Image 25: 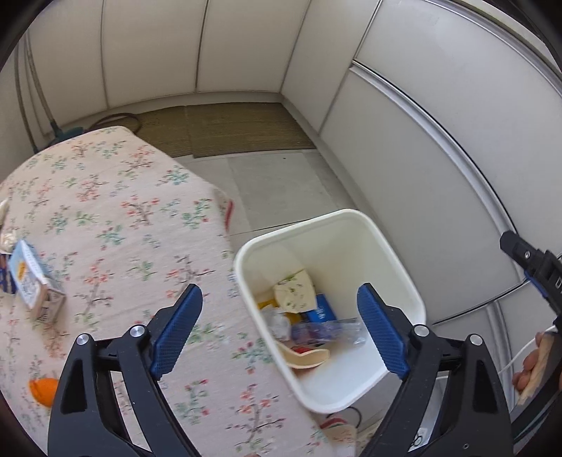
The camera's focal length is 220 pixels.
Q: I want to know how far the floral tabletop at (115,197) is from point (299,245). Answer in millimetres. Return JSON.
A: {"result_mm": 271}
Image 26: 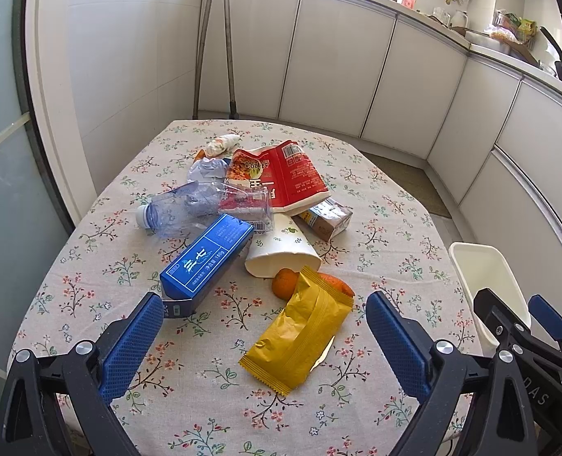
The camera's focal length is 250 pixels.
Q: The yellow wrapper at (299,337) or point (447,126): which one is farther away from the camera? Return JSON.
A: {"result": "point (447,126)"}
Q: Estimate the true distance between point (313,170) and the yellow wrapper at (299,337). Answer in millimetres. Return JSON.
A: {"result_mm": 204}
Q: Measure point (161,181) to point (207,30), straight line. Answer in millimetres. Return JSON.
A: {"result_mm": 847}
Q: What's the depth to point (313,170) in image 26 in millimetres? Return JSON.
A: {"result_mm": 320}
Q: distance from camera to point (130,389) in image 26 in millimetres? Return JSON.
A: {"result_mm": 172}
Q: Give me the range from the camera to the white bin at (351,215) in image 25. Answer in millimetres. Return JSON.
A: {"result_mm": 316}
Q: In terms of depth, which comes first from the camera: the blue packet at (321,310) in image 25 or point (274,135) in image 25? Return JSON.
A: {"result": "blue packet at (321,310) in image 25"}
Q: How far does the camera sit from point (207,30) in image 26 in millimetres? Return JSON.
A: {"result_mm": 780}
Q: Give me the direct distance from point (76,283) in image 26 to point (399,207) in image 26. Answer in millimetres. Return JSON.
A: {"result_mm": 544}
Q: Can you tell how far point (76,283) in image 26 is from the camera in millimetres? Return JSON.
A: {"result_mm": 228}
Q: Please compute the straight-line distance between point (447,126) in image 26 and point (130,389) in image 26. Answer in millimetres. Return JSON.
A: {"result_mm": 1399}
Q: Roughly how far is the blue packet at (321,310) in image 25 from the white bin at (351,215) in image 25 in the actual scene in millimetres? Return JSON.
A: {"result_mm": 239}
